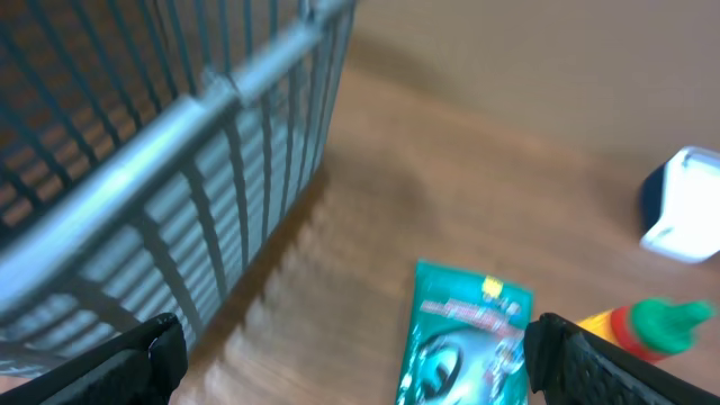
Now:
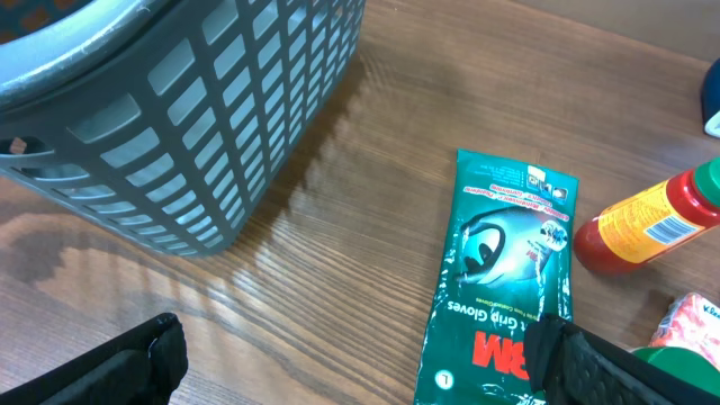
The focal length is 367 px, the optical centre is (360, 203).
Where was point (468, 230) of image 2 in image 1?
[425, 350]
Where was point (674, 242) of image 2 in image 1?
hidden
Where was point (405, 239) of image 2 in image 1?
[363, 357]
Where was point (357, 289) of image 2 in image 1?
out of view
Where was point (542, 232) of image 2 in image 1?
[497, 354]
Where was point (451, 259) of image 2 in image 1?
[408, 382]
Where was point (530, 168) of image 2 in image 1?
[486, 282]
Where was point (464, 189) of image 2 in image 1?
[422, 303]
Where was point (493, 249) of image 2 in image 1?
[449, 371]
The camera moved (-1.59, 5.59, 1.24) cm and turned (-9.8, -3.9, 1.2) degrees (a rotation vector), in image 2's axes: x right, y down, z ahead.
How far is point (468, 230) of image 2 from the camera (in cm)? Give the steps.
Match in image 1: (425, 350)
Lens distortion: small
Without the rotation = (425, 350) rotated by (9.8, 3.9, -1.2) degrees = (449, 281)
Parallax in y = 281 - 230 = 51 px
Pixels from centre = 281 - 203 = 78 px
Depth = (focal length * move down - pixels from centre * move ahead) / parallax = (367 * 5.59 - 78 * 1.24) / 51 = (2051.53 - 96.72) / 51 = 1954.81 / 51 = 38.3 cm
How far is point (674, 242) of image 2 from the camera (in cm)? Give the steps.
Match in image 1: hidden, so can't triangulate
Estimated depth: about 29.9 cm
